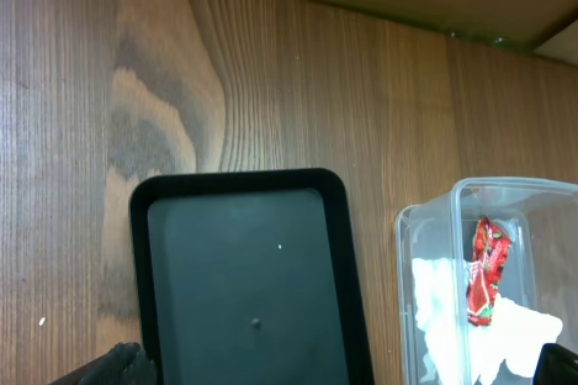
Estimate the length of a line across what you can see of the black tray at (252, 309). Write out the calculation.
True size ≈ 19.8 cm
Edges: (142, 323), (360, 300)
Size in the image = sqrt((360 - 142)^2 + (323 - 300)^2) = 219 px
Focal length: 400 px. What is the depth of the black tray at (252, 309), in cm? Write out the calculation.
Distance = focal length * true size / size in the image = 400 * 19.8 / 219 = 36.2 cm
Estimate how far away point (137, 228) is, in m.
0.35
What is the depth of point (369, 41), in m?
0.47
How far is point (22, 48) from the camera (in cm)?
33.6
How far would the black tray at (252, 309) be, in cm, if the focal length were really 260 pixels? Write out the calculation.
Distance = focal length * true size / size in the image = 260 * 19.8 / 219 = 23.5 cm
